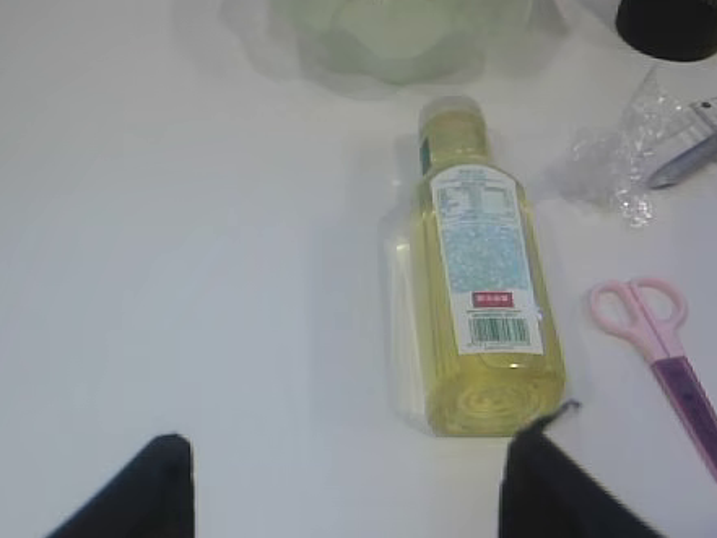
1. I need to know if pixel [95, 337] is closer than 62 cm to the camera.
Yes
2. Please tell me the depth of pixel [317, 277] as seen from the camera.
45.1 cm
3. Given pixel [67, 408] and pixel [231, 95], return the one closer to the camera.
Pixel [67, 408]
4. If I'm looking through this camera, how far away is pixel [77, 360]?
41.0 cm
5. What's the distance from my viewpoint to pixel [360, 478]?
37.5 cm
6. Need depth of pixel [695, 121] from the camera.
54.6 cm
7. Now find how far pixel [67, 408] is from pixel [360, 478].
14.8 cm
